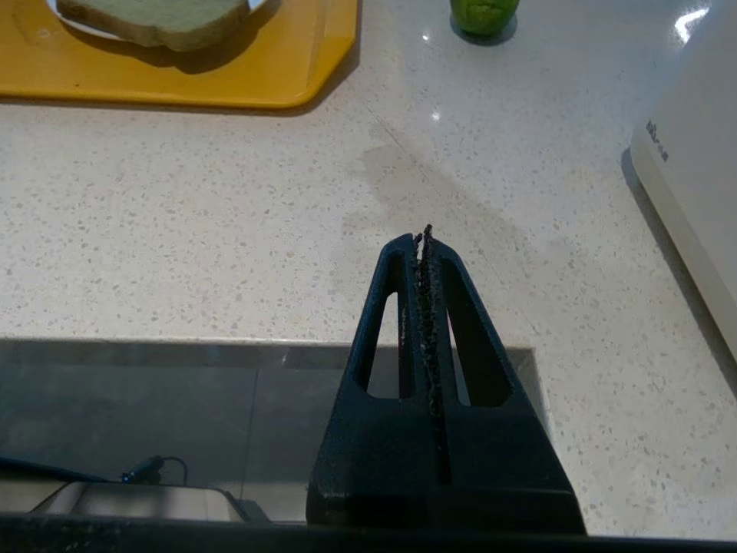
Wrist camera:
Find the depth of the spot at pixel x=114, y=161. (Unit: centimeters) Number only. 35.4
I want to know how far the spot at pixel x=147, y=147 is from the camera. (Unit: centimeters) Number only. 36.2
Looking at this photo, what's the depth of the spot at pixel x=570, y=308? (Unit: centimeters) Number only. 30.6
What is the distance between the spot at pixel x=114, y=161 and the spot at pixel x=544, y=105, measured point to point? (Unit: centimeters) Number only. 34.0
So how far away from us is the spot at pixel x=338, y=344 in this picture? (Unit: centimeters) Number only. 28.6
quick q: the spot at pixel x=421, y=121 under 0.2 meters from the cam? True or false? False
